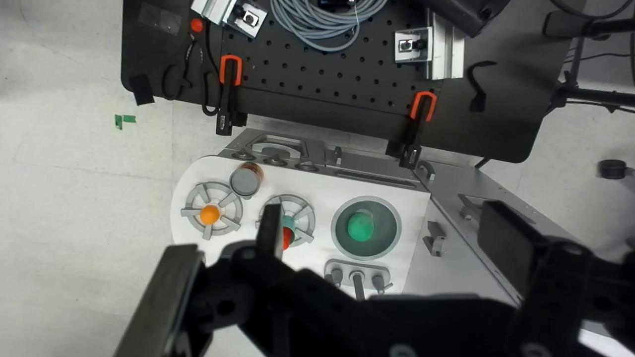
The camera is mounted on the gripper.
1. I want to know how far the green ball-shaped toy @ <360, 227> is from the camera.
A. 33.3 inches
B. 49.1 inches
A
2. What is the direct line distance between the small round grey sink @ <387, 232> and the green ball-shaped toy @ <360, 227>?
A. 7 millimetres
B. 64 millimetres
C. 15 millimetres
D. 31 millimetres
B
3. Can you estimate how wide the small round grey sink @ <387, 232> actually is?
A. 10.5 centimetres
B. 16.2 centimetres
B
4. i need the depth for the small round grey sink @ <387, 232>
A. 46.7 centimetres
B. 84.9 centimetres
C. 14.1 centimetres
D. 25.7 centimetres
B
